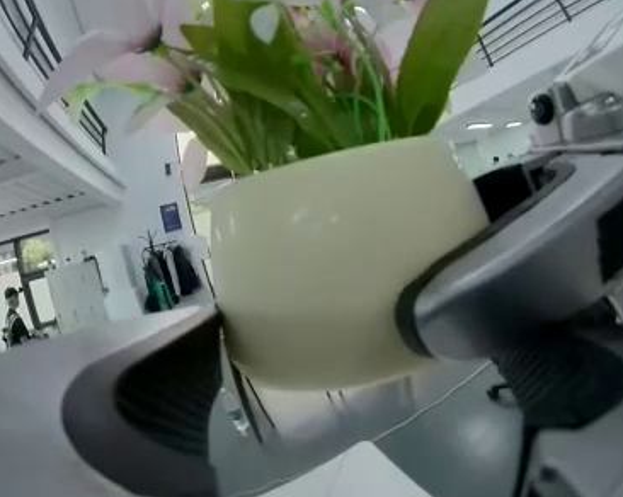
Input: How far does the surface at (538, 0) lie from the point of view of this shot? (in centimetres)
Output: 169.4
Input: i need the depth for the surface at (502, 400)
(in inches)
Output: 43.3
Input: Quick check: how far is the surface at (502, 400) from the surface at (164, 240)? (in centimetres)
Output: 480.6
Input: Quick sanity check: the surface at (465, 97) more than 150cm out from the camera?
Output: yes
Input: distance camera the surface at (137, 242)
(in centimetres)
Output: 410.5
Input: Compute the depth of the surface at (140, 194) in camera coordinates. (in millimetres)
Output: 4172
